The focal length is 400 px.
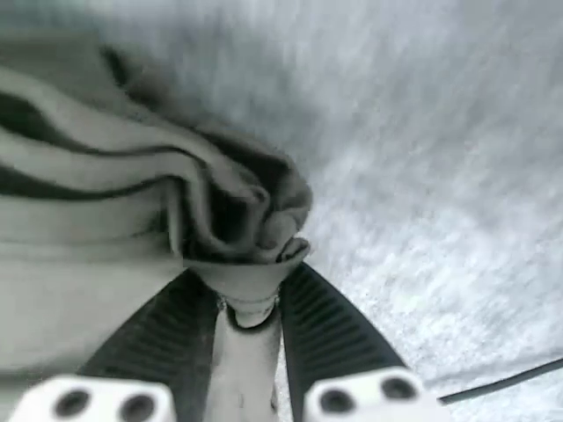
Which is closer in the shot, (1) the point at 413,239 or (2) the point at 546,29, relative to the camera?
(2) the point at 546,29

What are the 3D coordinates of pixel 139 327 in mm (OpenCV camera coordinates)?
(-32, 29, 94)

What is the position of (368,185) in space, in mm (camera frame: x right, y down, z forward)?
(29, -7, 128)

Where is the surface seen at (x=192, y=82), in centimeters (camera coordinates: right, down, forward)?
(-2.3, -3.4, 11.0)

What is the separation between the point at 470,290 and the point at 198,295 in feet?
0.341

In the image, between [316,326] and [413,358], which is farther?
[413,358]

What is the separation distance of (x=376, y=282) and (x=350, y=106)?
70mm

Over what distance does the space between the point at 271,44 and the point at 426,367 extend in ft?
0.493

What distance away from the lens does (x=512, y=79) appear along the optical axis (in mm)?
110

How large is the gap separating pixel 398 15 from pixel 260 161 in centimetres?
5.2

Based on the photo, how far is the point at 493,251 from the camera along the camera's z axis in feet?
0.469

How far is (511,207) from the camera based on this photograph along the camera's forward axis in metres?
0.133

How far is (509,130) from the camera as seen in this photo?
0.119 meters

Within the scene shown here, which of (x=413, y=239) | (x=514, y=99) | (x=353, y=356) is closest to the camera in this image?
(x=353, y=356)

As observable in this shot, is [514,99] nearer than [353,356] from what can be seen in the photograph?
No

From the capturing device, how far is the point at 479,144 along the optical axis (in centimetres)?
12.1

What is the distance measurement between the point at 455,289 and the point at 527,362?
0.061 metres

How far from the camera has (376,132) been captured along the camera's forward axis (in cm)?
11.8

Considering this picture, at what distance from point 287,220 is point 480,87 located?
0.216ft

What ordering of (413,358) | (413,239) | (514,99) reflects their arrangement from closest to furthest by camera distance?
(514,99)
(413,239)
(413,358)

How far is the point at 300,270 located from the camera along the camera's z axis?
4.84 inches

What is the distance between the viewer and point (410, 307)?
0.158 m

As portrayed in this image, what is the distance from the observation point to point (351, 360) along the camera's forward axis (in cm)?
8.8
